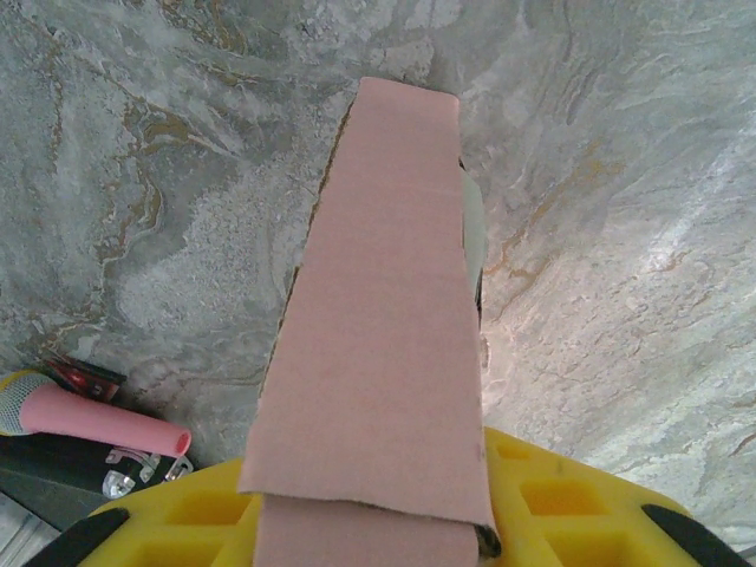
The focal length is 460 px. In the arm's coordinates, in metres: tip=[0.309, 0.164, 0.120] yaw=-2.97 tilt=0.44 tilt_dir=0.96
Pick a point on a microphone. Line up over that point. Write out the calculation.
Microphone: at (36, 406)
Going straight down, the gripper lands at: (473, 188)
Error right in the image: about -0.307 m
Error up in the image: about -0.219 m
Image right, in the arm's axes = (cos(yaw), sin(yaw)) = (cos(-2.97), sin(-2.97)) = (-0.985, -0.171)
Image up, in the arm's axes = (-sin(yaw), cos(yaw)) = (0.171, -0.985)
Move = error right * image right + error up * image up = -0.307 * (-0.985, -0.171) + (-0.219) * (0.171, -0.985) = (0.265, 0.268) m
Goal = tip + move = (0.309, 0.164) + (0.265, 0.268) = (0.574, 0.432) m
Distance to move = sqrt(0.265^2 + 0.268^2) = 0.377 m
Lined up before the move (within 0.02 m)? 0.377 >= 0.02, so no
